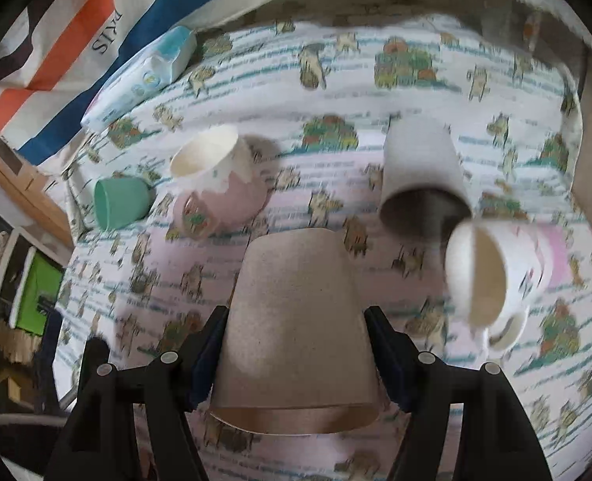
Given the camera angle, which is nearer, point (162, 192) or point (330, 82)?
point (330, 82)

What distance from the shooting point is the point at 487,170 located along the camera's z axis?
250mm

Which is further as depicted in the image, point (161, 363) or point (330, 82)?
point (330, 82)

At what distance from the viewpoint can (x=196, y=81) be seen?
0.221 metres

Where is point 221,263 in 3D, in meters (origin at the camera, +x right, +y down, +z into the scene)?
(-0.080, 0.025, 0.253)

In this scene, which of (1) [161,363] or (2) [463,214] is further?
(2) [463,214]

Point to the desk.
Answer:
(337,464)

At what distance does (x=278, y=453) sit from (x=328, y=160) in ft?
1.051

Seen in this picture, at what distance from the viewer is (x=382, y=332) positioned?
9.0 centimetres

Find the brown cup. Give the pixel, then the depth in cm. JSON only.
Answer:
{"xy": [294, 327], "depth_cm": 8.8}

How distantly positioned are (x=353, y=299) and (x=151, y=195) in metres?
0.405

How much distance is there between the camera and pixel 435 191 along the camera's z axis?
0.692ft

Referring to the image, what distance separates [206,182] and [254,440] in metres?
0.233

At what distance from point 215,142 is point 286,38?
149mm

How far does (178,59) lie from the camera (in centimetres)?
21.1

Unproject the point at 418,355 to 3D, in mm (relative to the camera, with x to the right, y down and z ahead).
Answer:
(45, 41, 72)

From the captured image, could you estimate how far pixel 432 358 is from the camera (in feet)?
0.227

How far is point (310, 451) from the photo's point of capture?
13.7 centimetres

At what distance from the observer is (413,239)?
0.209m
